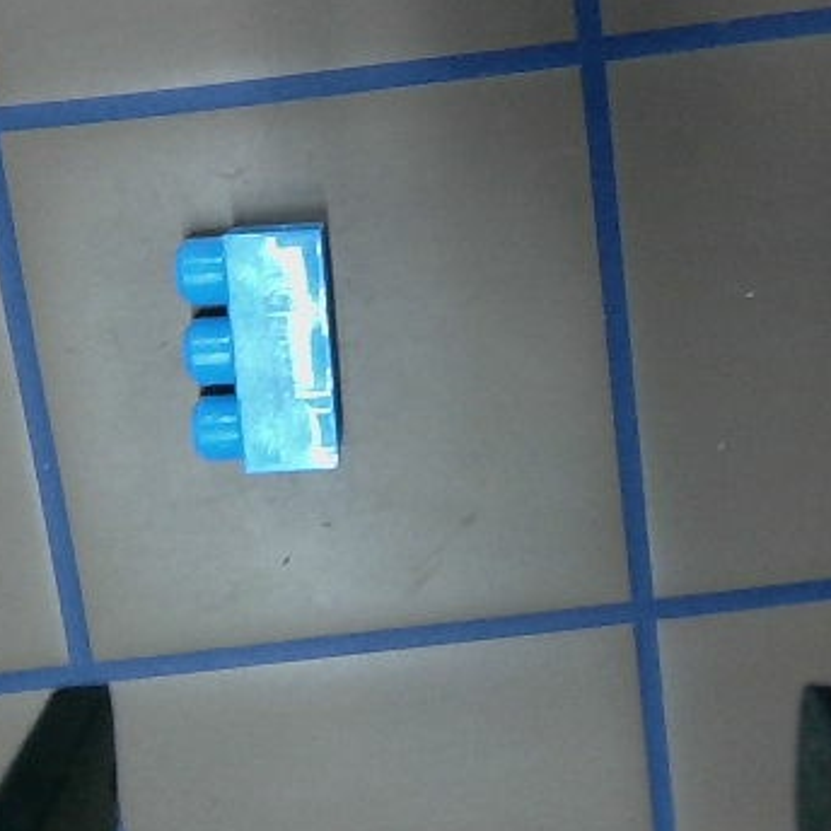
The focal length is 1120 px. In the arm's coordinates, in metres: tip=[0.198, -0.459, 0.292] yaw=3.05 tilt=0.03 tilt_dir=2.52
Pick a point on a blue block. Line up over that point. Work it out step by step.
Blue block: pixel (264, 419)
Going straight down, the gripper lands at: (393, 351)
Gap right in the image: about -0.051 m
Gap up in the image: about -0.020 m
Image right, in the arm's axes = (cos(yaw), sin(yaw)) = (cos(3.05), sin(3.05)) = (-0.996, 0.091)
Image up, in the arm's axes = (-sin(yaw), cos(yaw)) = (-0.091, -0.996)
Move = gap right * image right + gap up * image up = -0.051 * (-0.996, 0.091) + (-0.020) * (-0.091, -0.996) = (0.053, 0.015) m
New position = tip + move = (0.198, -0.459) + (0.053, 0.015) = (0.251, -0.444) m
Distance to move = sqrt(0.053^2 + 0.015^2) = 0.055 m
Lined up already (within 0.02 m)? 0.055 >= 0.02, so no
